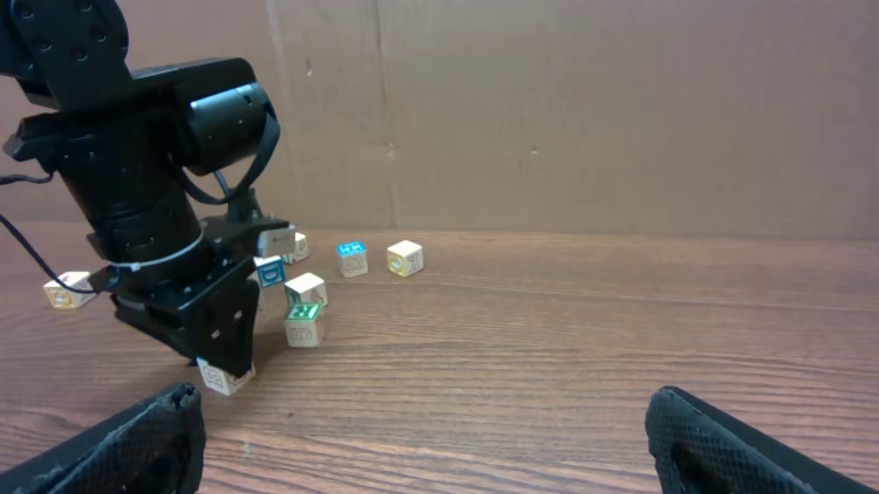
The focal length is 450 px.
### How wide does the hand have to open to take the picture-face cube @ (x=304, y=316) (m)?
0.032

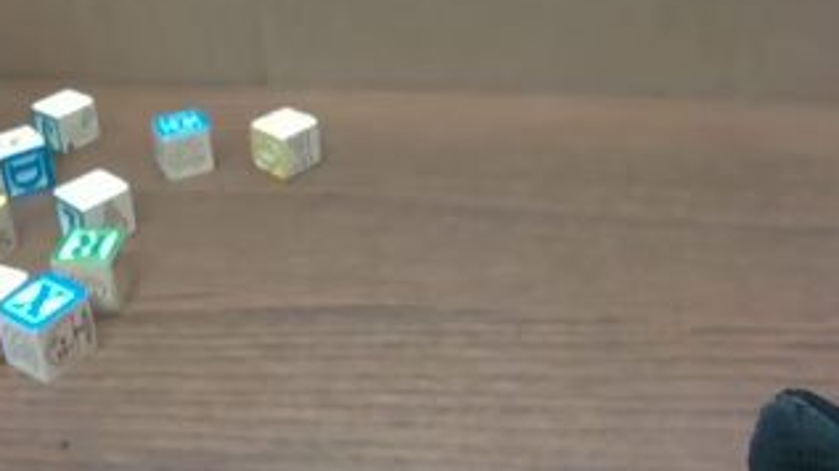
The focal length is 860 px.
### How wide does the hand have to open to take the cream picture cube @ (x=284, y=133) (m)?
0.040

